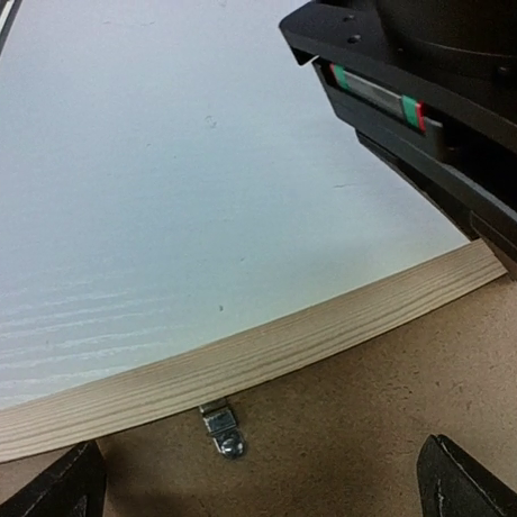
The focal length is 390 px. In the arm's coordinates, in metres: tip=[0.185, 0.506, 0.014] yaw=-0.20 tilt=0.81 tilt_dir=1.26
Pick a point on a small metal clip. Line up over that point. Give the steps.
Small metal clip: at (223, 429)
Going straight down, the gripper lands at: (254, 458)
Gap right in the image ~ -0.010 m
Gap up in the image ~ 0.009 m
Image right, in the arm's axes = (cos(yaw), sin(yaw)) = (cos(-0.20), sin(-0.20)) = (0.980, -0.199)
Image up, in the arm's axes = (-sin(yaw), cos(yaw)) = (0.199, 0.980)
Move = gap right * image right + gap up * image up = -0.010 * (0.980, -0.199) + 0.009 * (0.199, 0.980) = (-0.008, 0.011) m
New position = tip + move = (0.185, 0.506) + (-0.008, 0.011) = (0.177, 0.517) m
Length of the move = sqrt((-0.008)**2 + 0.011**2) = 0.014 m
Lined up to begin with (within 0.02 m)? 0.014 < 0.02, so yes
